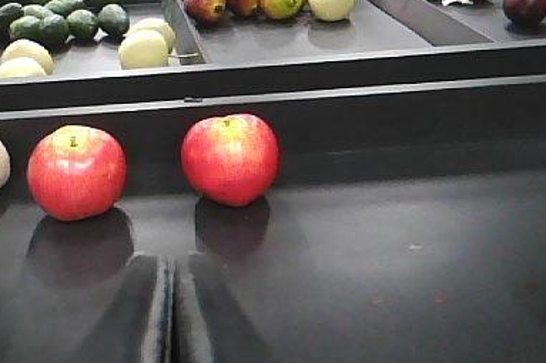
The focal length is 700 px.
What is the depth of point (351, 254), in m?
0.618
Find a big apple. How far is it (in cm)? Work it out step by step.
Location: (76, 167)
Endpoints: (27, 172), (126, 172)
Span in the image = 126 - 27 = 99 px
Physical span ~ 9.6 cm
Distance = focal length * physical span / span in the image = 700 * 9.6 / 99 = 67.9 cm
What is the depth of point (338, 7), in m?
1.288
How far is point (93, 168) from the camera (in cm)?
67.5
